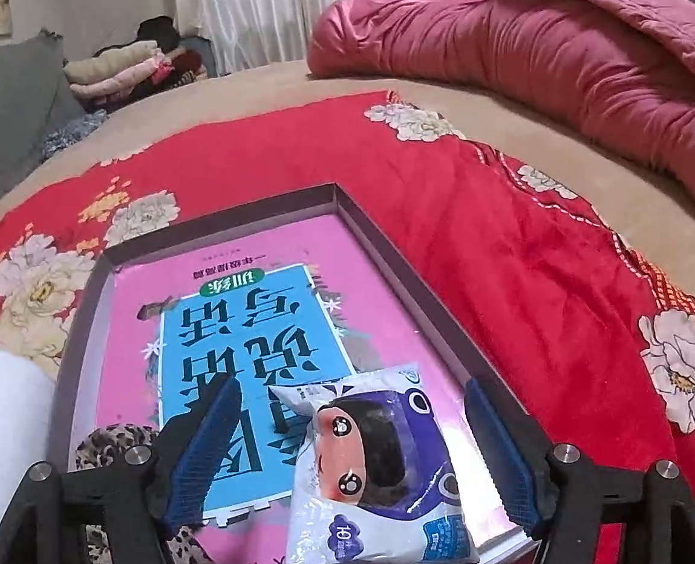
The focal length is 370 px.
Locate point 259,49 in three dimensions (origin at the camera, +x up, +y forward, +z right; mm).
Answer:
(1704, 2304, -653)

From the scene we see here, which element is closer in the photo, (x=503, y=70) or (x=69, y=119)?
(x=503, y=70)

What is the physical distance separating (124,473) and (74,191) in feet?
2.188

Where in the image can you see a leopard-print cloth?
(115,446)

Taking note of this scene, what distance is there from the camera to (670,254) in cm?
24.3

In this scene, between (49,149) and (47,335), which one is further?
(49,149)

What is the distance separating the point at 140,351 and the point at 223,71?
275.2 centimetres

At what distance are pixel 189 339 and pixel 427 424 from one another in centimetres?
16.2

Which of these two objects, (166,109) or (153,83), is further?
(153,83)

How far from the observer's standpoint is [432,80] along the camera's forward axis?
32.97 inches

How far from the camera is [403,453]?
136mm

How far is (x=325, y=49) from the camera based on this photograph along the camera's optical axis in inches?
36.70

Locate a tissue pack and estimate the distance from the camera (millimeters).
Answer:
(381, 476), 128 millimeters

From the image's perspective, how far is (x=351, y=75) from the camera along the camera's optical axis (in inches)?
38.12

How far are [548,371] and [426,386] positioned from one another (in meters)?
0.068

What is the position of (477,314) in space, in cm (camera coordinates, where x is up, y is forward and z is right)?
(-1.9, 21.4, 7.8)

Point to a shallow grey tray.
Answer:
[399, 259]

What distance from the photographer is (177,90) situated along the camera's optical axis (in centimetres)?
138.0

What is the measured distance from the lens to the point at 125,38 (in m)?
1.857

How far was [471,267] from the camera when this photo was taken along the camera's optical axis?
0.801ft
